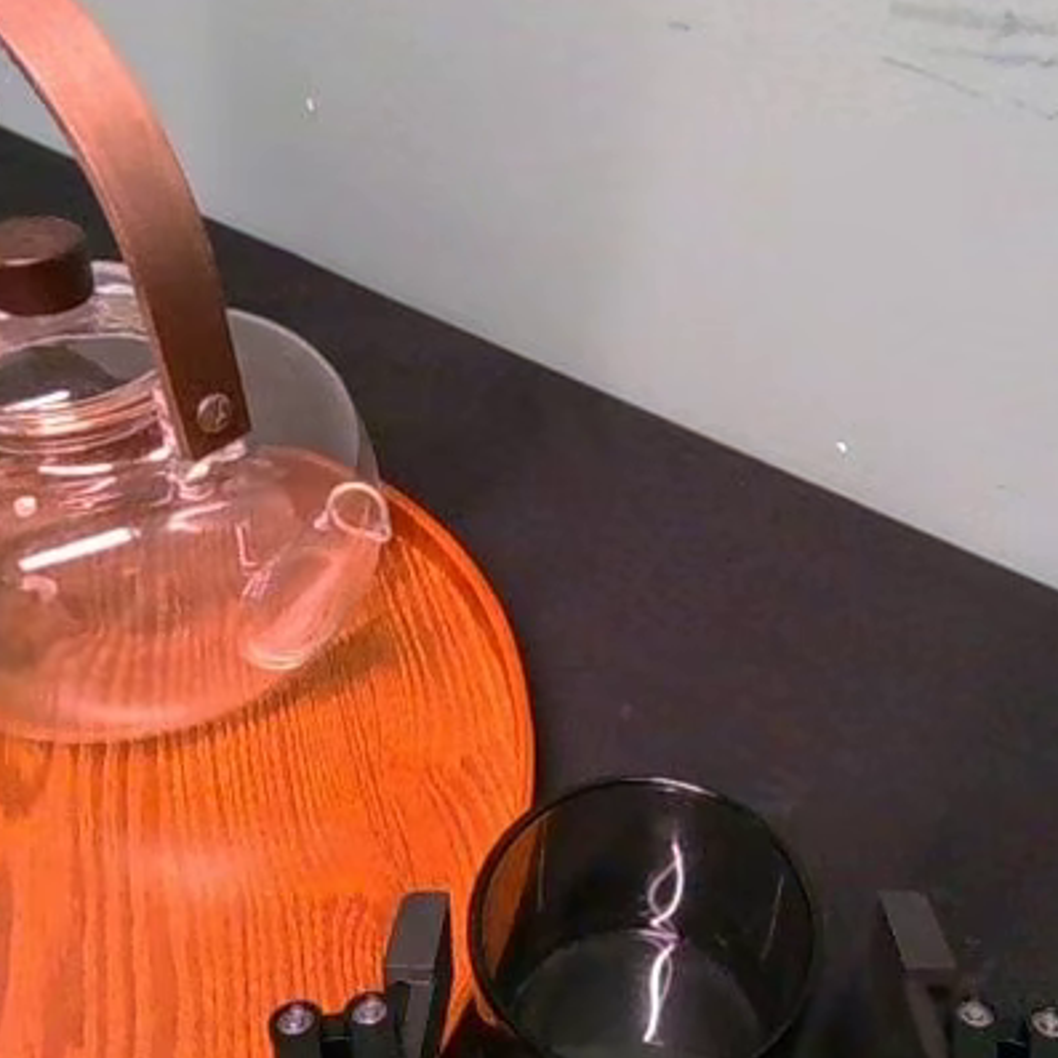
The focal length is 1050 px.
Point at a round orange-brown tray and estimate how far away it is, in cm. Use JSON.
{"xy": [38, 947], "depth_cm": 24.5}
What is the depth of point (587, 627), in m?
0.34
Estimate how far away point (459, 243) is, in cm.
46.9
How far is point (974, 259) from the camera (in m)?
0.33
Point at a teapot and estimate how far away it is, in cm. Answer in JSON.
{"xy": [115, 513], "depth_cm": 25.1}
